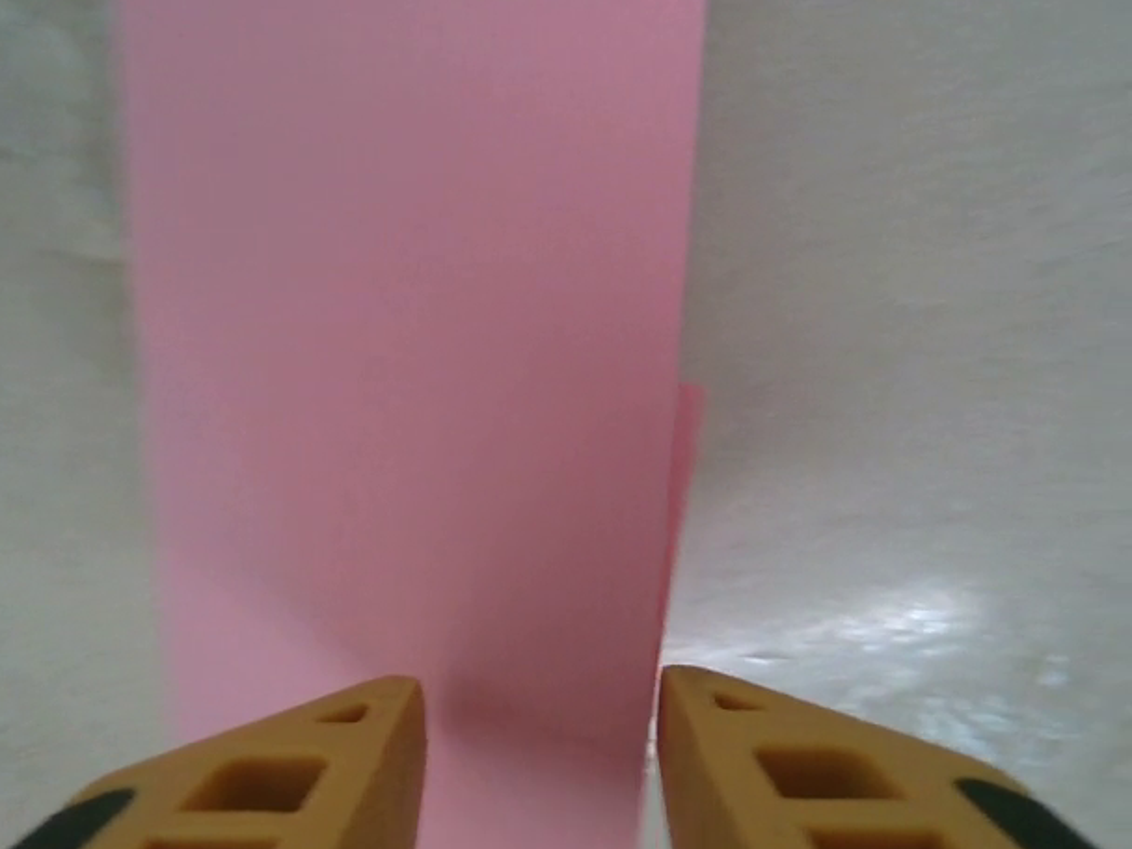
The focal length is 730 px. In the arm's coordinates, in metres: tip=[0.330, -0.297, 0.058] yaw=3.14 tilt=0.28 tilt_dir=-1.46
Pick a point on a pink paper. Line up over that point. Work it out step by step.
Pink paper: pixel (410, 207)
Where the gripper would land: (537, 659)
Gap right in the picture: about -0.019 m
Gap up in the picture: about 0.064 m
Picture right, in the arm's axes = (cos(yaw), sin(yaw)) = (cos(3.14), sin(3.14)) = (-1.000, 0.002)
Picture up, in the arm's axes = (-sin(yaw), cos(yaw)) = (-0.002, -1.000)
Move = gap right * picture right + gap up * picture up = -0.019 * (-1.000, 0.002) + 0.064 * (-0.002, -1.000) = (0.019, -0.064) m
Goal = tip + move = (0.330, -0.297) + (0.019, -0.064) = (0.349, -0.361) m
Distance to move = sqrt(0.019^2 + (-0.064)^2) = 0.067 m
Lined up before the move (within 0.02 m)? 0.067 >= 0.02, so no
